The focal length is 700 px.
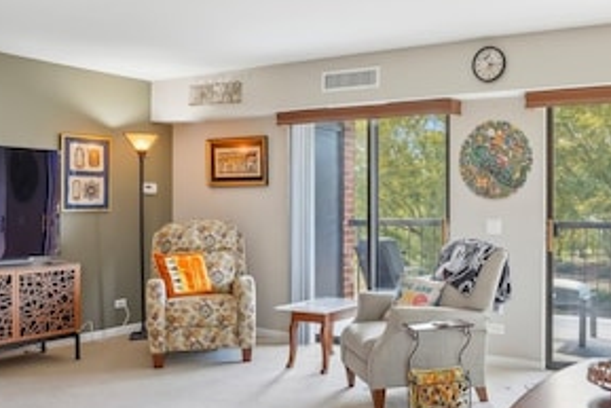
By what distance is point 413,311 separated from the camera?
3.88 m

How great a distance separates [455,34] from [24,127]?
11.3ft

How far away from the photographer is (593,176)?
4566 millimetres

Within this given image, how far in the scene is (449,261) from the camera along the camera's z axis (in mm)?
4336

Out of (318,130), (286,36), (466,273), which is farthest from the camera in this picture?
(318,130)

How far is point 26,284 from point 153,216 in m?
1.61

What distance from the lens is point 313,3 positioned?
4.12m

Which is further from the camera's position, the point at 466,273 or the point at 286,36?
the point at 286,36

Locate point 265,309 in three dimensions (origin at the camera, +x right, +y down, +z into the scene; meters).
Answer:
(-0.33, 0.94, 6.40)

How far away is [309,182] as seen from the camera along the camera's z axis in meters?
6.05

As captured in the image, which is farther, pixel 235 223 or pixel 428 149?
pixel 235 223

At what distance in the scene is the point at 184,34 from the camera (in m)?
5.07

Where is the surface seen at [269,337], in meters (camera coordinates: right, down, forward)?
(-0.28, 1.16, 6.25)

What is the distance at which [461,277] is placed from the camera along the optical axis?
4160 mm

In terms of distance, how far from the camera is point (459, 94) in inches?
194

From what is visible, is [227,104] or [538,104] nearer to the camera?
[538,104]

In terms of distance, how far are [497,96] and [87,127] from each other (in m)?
3.52

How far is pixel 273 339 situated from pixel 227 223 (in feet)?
3.52

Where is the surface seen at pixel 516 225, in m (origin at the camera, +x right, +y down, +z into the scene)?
(1.51, 0.15, 4.84)

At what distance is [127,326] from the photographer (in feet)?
21.9

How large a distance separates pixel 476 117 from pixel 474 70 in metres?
0.35

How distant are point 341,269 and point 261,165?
45.5 inches

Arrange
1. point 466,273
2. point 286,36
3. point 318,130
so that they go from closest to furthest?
1. point 466,273
2. point 286,36
3. point 318,130
